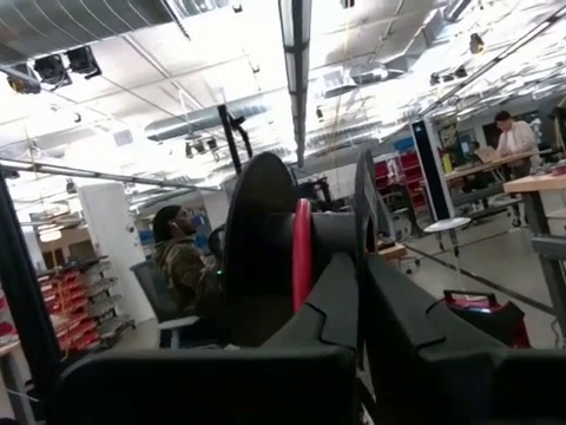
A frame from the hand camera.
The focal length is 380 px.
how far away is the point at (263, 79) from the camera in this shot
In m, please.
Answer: The camera is 4.66 metres from the point at (263, 79).
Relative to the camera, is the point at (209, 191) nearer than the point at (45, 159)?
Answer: no
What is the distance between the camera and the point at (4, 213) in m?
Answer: Roughly 0.60 metres from the viewpoint.
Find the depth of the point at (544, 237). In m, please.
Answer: I'd estimate 1.70 metres.
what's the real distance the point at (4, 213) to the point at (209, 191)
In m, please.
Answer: My estimate is 4.83 metres.
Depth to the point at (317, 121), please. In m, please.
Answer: The point at (317, 121) sits about 5.24 metres away.
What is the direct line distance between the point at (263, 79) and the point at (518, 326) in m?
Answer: That's roughly 3.87 metres.
